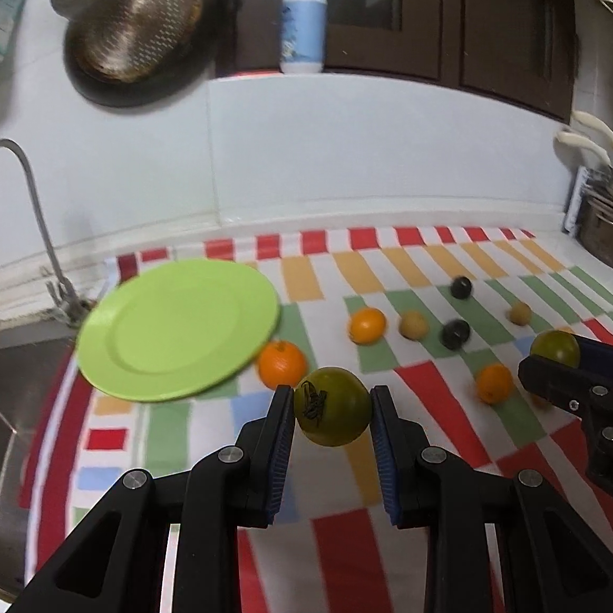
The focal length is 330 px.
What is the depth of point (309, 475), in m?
0.194
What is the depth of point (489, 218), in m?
0.523
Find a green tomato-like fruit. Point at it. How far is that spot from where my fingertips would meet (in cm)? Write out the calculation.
Where the fingertips would meet: pixel (331, 396), depth ≈ 13.1 cm
Green tomato-like fruit: pixel (330, 400), depth ≈ 10.8 cm
Ahead = object depth - fingertip depth = 10.8 - 13.1 = -2.3 cm
Right of the fingertips ≈ 0.0 cm
Down from the fingertips ≈ -0.5 cm
Straight-line distance = sqrt(ahead^2 + right^2 + down^2) = sqrt((-2.3)^2 + 0.0^2 + (-0.5)^2) = 2.4 cm
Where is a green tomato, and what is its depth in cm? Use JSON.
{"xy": [556, 345], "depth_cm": 14.3}
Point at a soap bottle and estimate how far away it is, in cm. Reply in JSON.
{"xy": [304, 50], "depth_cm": 31.8}
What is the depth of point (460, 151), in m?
0.452
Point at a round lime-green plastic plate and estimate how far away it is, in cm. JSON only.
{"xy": [181, 326], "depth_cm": 30.4}
